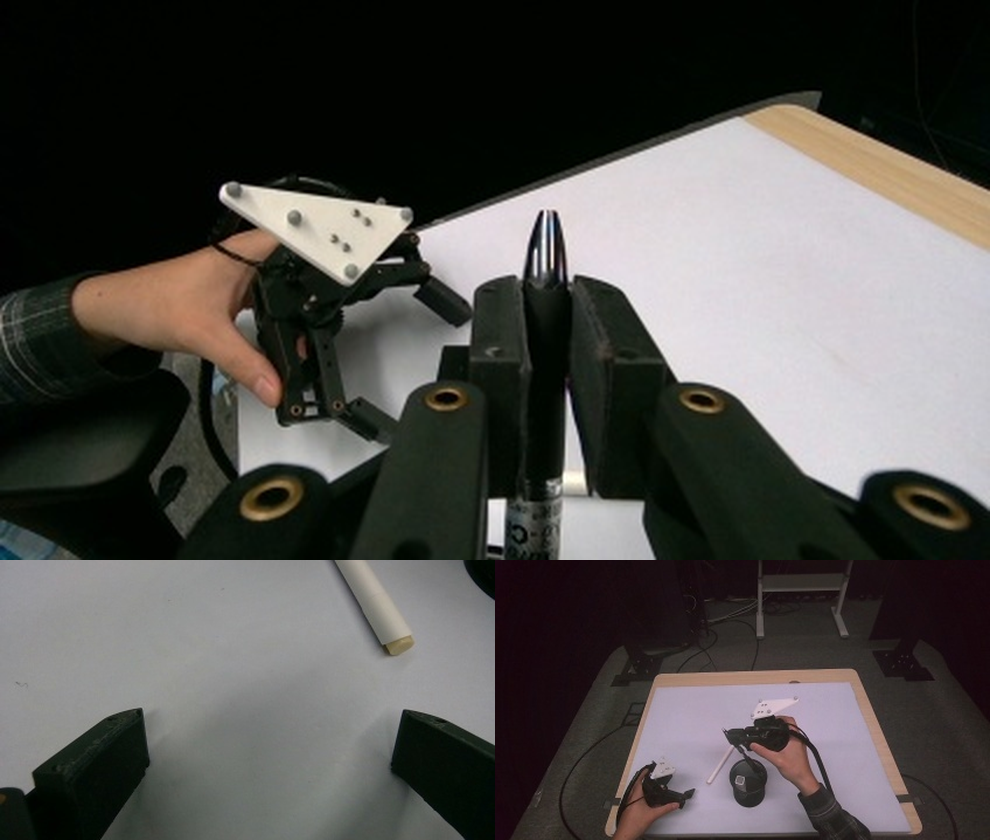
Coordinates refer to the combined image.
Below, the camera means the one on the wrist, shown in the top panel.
1. closer one? the surface at [216, 309] / the surface at [701, 262]
the surface at [216, 309]
2. What is the depth value of the surface at [743, 510] (meters)? A rough figure will do.
approx. 0.05 m
3. The surface at [418, 374] — depth (meters)? A rough figure will do.
approx. 0.34 m
4. What's the range from the camera to the surface at [811, 280] (meters)? A rough figure will do.
approx. 0.35 m
